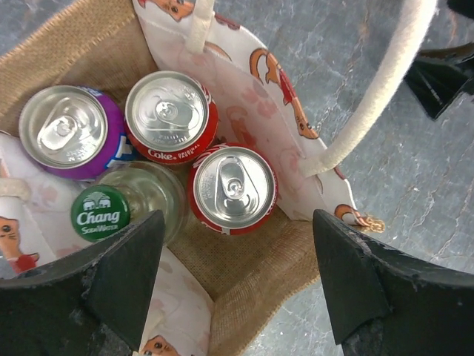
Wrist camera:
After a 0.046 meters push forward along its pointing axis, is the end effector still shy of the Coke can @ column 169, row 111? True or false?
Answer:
True.
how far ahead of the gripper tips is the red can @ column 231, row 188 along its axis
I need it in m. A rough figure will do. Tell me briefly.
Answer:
The red can @ column 231, row 188: 0.03 meters.
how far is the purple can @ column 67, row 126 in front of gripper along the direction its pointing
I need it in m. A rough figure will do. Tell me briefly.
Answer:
It's 0.06 meters.
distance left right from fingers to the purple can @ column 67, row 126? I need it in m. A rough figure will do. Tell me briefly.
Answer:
About 0.11 meters to the left, I think.
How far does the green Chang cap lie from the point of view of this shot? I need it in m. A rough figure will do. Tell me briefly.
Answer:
0.13 meters or so.
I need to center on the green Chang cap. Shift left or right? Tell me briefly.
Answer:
Should be left.
